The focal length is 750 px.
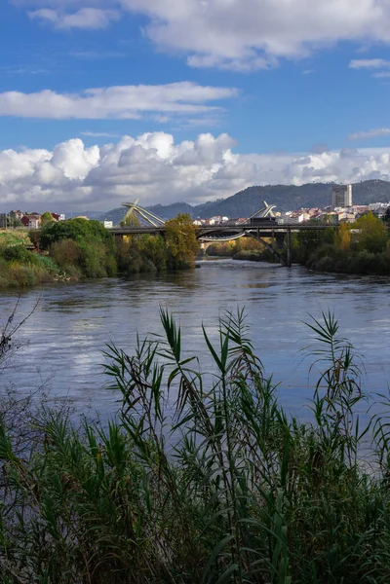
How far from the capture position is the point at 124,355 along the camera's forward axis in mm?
5023

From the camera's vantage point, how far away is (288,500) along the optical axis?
509 cm

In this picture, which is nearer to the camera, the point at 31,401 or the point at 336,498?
the point at 336,498

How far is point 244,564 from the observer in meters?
4.03

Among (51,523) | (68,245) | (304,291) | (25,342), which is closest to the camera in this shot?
(51,523)

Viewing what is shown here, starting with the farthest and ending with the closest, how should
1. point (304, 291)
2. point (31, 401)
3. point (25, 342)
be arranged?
point (304, 291), point (25, 342), point (31, 401)

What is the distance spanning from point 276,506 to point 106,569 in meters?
1.52

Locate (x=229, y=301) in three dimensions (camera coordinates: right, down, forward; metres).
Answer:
(1.47, 0.39, 31.75)

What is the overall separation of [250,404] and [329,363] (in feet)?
32.6

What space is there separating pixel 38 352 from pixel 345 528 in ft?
45.2

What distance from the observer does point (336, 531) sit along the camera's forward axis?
16.2ft

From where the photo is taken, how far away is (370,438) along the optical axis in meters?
9.28

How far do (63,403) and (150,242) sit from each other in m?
57.2

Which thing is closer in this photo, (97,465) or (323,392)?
(97,465)

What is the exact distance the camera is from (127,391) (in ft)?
15.9

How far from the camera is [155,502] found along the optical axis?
5391 mm

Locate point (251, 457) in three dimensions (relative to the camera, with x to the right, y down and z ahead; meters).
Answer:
(0.52, 1.53, 6.88)

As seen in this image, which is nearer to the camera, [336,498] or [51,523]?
[51,523]

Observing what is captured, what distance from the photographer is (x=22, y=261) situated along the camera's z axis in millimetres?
47000

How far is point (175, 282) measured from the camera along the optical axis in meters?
47.7

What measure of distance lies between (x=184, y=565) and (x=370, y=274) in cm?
4780

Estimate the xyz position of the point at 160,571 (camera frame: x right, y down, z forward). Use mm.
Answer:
(-219, 1775, 4727)

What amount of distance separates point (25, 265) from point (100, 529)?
42931 millimetres
